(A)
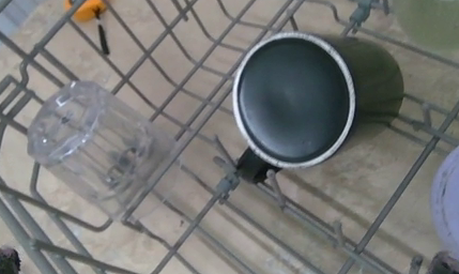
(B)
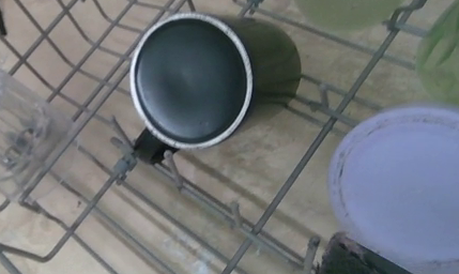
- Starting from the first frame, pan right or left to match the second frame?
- right
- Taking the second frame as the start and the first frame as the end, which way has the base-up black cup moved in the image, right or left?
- right
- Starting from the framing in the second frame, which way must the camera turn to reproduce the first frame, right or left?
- left
